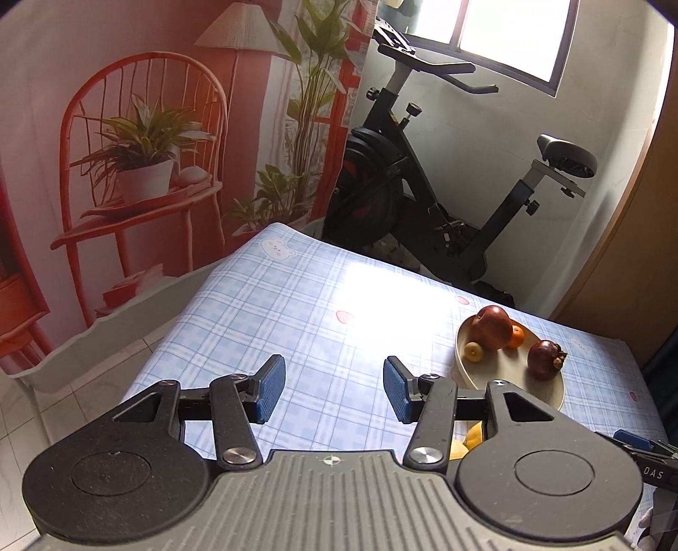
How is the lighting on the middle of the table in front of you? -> Very bright, with glare
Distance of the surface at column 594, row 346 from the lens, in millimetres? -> 489 millimeters.
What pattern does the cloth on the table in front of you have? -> It has a blue and white plaid pattern.
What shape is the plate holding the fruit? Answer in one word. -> Round
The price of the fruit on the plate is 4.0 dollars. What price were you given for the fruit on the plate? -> 4.0 dollars
